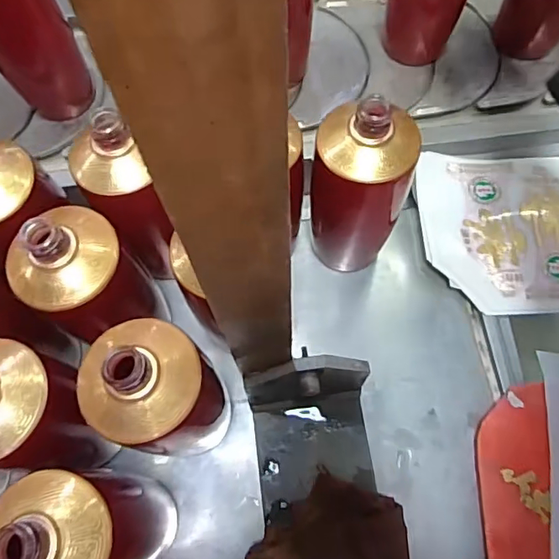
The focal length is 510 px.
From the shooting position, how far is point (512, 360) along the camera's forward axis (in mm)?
488

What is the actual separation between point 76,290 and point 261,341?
13.3 centimetres

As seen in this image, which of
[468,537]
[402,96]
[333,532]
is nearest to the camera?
[333,532]

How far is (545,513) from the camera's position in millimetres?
427

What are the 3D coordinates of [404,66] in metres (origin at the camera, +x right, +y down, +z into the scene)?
(0.142, -0.243, 0.579)

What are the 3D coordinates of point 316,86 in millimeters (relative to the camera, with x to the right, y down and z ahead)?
(41, -216, 568)

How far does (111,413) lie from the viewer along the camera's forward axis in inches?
11.91

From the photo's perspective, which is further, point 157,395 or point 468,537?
point 468,537

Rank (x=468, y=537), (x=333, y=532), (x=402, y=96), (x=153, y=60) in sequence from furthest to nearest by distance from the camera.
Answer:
(x=402, y=96)
(x=468, y=537)
(x=333, y=532)
(x=153, y=60)

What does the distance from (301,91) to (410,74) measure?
0.411 feet

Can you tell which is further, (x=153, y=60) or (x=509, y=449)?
(x=509, y=449)

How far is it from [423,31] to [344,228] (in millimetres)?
251

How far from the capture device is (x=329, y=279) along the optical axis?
1.863 ft

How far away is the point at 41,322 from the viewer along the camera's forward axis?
39.0 cm

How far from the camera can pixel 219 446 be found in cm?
46.0

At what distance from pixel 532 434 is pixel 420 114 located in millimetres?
344

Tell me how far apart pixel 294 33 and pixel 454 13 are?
0.550 feet

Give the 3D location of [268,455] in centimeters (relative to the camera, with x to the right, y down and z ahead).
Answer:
(-1.0, 15.6, 44.9)

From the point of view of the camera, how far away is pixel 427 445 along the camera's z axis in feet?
1.531

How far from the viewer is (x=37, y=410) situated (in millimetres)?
315

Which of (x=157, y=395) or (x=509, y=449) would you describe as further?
(x=509, y=449)

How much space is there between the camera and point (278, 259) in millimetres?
209

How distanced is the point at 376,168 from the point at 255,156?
251mm
